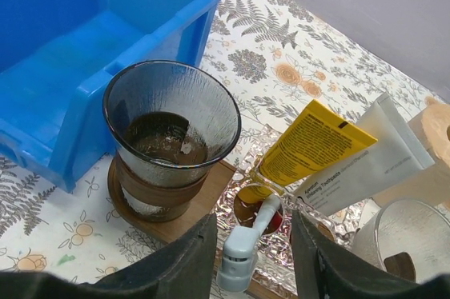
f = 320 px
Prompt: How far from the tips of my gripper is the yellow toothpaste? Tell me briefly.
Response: Measured from the fingertips, the yellow toothpaste is 2.8 inches away.

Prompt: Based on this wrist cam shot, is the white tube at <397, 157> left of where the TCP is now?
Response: no

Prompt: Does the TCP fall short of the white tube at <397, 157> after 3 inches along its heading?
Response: no

